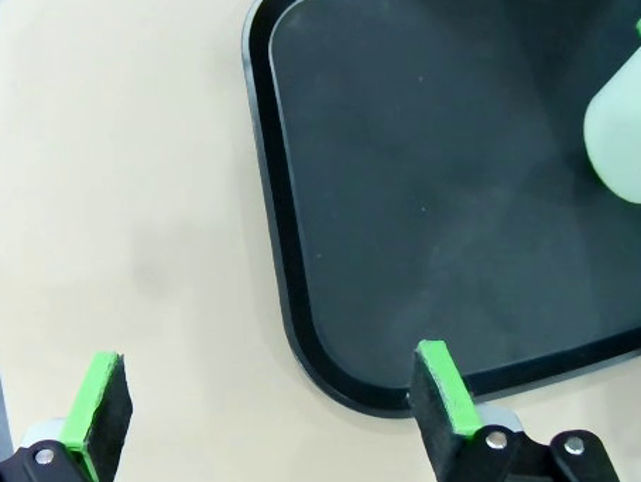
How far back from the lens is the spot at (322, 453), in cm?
26.2 centimetres
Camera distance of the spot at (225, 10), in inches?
11.7 inches
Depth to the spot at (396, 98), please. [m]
0.283 metres
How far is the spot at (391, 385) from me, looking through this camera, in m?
0.262 metres
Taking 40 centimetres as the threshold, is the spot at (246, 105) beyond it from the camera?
No
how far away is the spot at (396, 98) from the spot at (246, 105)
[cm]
8.7 centimetres
